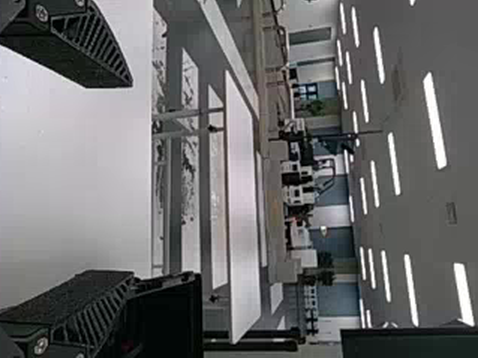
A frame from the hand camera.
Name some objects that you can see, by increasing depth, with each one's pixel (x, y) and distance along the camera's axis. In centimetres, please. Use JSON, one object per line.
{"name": "white table", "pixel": [244, 285], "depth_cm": 150.9}
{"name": "ceiling light", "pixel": [460, 274], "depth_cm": 373.6}
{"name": "ceiling light", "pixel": [429, 84], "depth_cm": 428.3}
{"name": "ceiling light", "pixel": [408, 264], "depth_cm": 575.9}
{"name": "ceiling light", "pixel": [393, 153], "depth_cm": 618.0}
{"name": "ceiling light", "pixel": [379, 57], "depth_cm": 661.1}
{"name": "white machine", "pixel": [292, 173], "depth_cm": 888.0}
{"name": "white machine", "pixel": [292, 195], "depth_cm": 905.0}

